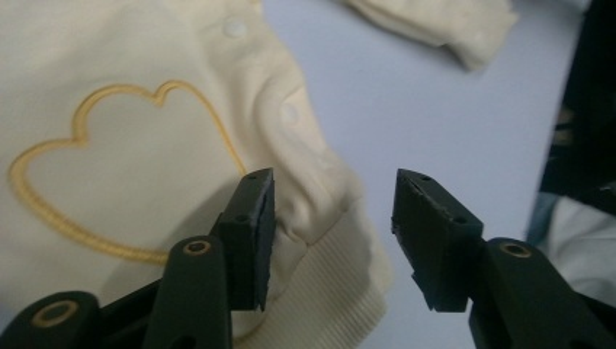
**distance camera the trouser cuff located at <327, 290>
Use millimetres. A rough figure will do.**
approximately 86 millimetres

**distance camera the spot at pixel <54, 223>
Use millimetres. A rough figure will do.**
approximately 95 millimetres

**distance camera the spot at pixel <266, 311>
Use millimetres. A rough figure will do.**
approximately 89 millimetres

